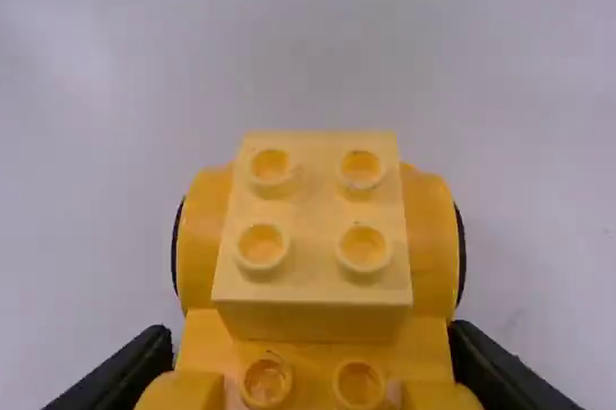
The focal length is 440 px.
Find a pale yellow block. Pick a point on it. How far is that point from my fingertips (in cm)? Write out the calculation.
Where the fingertips would meet: pixel (311, 348), depth ~ 9.5 cm
Pale yellow block: pixel (310, 187), depth ~ 8.4 cm
Ahead = object depth - fingertip depth = 8.4 - 9.5 = -1.1 cm
Right of the fingertips ~ 0.0 cm
Down from the fingertips ~ -3.5 cm
Distance = sqrt(ahead**2 + right**2 + down**2) = sqrt((-1.1)**2 + 0.0**2 + (-3.5)**2) = 3.7 cm
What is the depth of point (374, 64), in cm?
17.1
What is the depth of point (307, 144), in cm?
9.1
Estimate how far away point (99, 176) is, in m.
0.139
